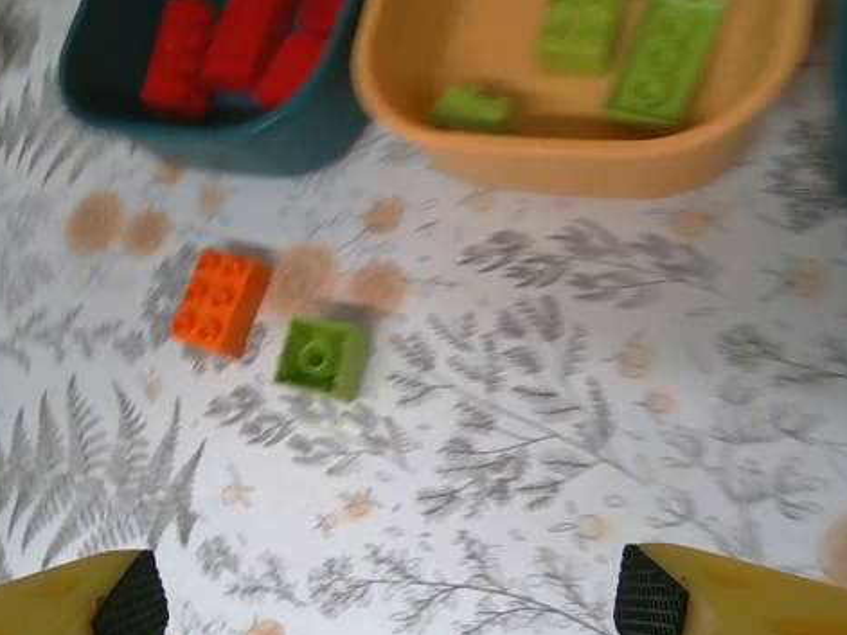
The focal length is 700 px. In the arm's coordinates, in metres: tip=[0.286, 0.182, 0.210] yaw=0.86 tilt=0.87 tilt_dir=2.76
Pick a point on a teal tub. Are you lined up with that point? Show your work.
Teal tub: pixel (288, 148)
Spot straight below the gripper: (575, 578)
Gap right in the picture ≈ -0.104 m
Gap up in the picture ≈ 0.188 m
Picture right, in the arm's axes = (cos(yaw), sin(yaw)) = (cos(0.86), sin(0.86)) = (0.652, 0.758)
Picture up, in the arm's axes = (-sin(yaw), cos(yaw)) = (-0.758, 0.652)
Move = gap right * picture right + gap up * picture up = -0.104 * (0.652, 0.758) + 0.188 * (-0.758, 0.652) = (-0.210, 0.044) m
Goal = tip + move = (0.286, 0.182) + (-0.210, 0.044) = (0.076, 0.226) m
Length of the move = sqrt((-0.210)^2 + 0.044^2) = 0.215 m
Lined up (within 0.02 m)? 0.215 >= 0.02, so no
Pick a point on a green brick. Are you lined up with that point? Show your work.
Green brick: pixel (320, 355)
Spot straight below the gripper: (575, 578)
Gap right in the picture ≈ -0.097 m
Gap up in the picture ≈ 0.094 m
Picture right, in the arm's axes = (cos(yaw), sin(yaw)) = (cos(0.86), sin(0.86)) = (0.652, 0.758)
Picture up, in the arm's axes = (-sin(yaw), cos(yaw)) = (-0.758, 0.652)
Move = gap right * picture right + gap up * picture up = -0.097 * (0.652, 0.758) + 0.094 * (-0.758, 0.652) = (-0.134, -0.012) m
Goal = tip + move = (0.286, 0.182) + (-0.134, -0.012) = (0.152, 0.170) m
Length of the move = sqrt((-0.134)^2 + (-0.012)^2) = 0.135 m
Lined up (within 0.02 m)? 0.135 >= 0.02, so no
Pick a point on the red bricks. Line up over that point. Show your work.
Red bricks: pixel (245, 17)
Spot straight below the gripper: (575, 578)
Gap right in the picture ≈ -0.139 m
Gap up in the picture ≈ 0.288 m
Picture right, in the arm's axes = (cos(yaw), sin(yaw)) = (cos(0.86), sin(0.86)) = (0.652, 0.758)
Picture up, in the arm's axes = (-sin(yaw), cos(yaw)) = (-0.758, 0.652)
Move = gap right * picture right + gap up * picture up = -0.139 * (0.652, 0.758) + 0.288 * (-0.758, 0.652) = (-0.309, 0.082) m
Goal = tip + move = (0.286, 0.182) + (-0.309, 0.082) = (-0.023, 0.264) m
Length of the move = sqrt((-0.309)^2 + 0.082^2) = 0.320 m
Lined up before moving (within 0.02 m)? 0.320 >= 0.02, so no
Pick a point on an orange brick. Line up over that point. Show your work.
Orange brick: pixel (220, 301)
Spot straight below the gripper: (575, 578)
Gap right in the picture ≈ -0.148 m
Gap up in the picture ≈ 0.126 m
Picture right, in the arm's axes = (cos(yaw), sin(yaw)) = (cos(0.86), sin(0.86)) = (0.652, 0.758)
Picture up, in the arm's axes = (-sin(yaw), cos(yaw)) = (-0.758, 0.652)
Move = gap right * picture right + gap up * picture up = -0.148 * (0.652, 0.758) + 0.126 * (-0.758, 0.652) = (-0.192, -0.030) m
Goal = tip + move = (0.286, 0.182) + (-0.192, -0.030) = (0.094, 0.152) m
Length of the move = sqrt((-0.192)^2 + (-0.030)^2) = 0.194 m
Lined up before moving (within 0.02 m)? 0.194 >= 0.02, so no
